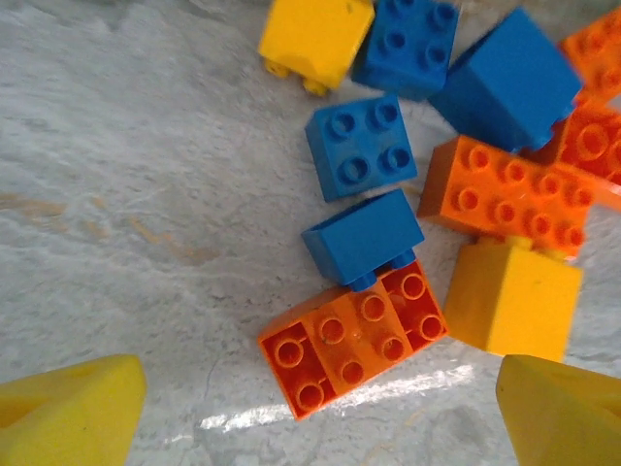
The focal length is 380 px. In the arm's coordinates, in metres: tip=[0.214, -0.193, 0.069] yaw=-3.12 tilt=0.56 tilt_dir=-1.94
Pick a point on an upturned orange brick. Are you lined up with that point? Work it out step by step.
Upturned orange brick: at (354, 335)
Where the gripper would land: (297, 347)
Error right in the image ≈ 0.020 m
Error up in the image ≈ 0.003 m
Image right, in the arm's axes = (cos(yaw), sin(yaw)) = (cos(-3.12), sin(-3.12)) = (-1.000, -0.022)
Image up, in the arm's axes = (-sin(yaw), cos(yaw)) = (0.022, -1.000)
Move = error right × image right + error up × image up = 0.020 × (-1.000, -0.022) + 0.003 × (0.022, -1.000) = (-0.020, -0.003) m
Goal = tip + move = (0.214, -0.193) + (-0.020, -0.003) = (0.194, -0.196) m
Distance to move = √((-0.020)² + (-0.003)²) = 0.02022 m
Lined up (within 0.02 m)? 0.02022 ≥ 0.02, so no
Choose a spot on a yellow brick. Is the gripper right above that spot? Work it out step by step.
Yellow brick: at (513, 296)
Where the gripper would land: (297, 347)
Error right in the image ≈ 0.074 m
Error up in the image ≈ 0.015 m
Image right, in the arm's axes = (cos(yaw), sin(yaw)) = (cos(-3.12), sin(-3.12)) = (-1.000, -0.022)
Image up, in the arm's axes = (-sin(yaw), cos(yaw)) = (0.022, -1.000)
Move = error right × image right + error up × image up = 0.074 × (-1.000, -0.022) + 0.015 × (0.022, -1.000) = (-0.074, -0.017) m
Goal = tip + move = (0.214, -0.193) + (-0.074, -0.017) = (0.140, -0.210) m
Distance to move = √((-0.074)² + (-0.017)²) = 0.076 m
Lined up (within 0.02 m)? 0.076 ≥ 0.02, so no
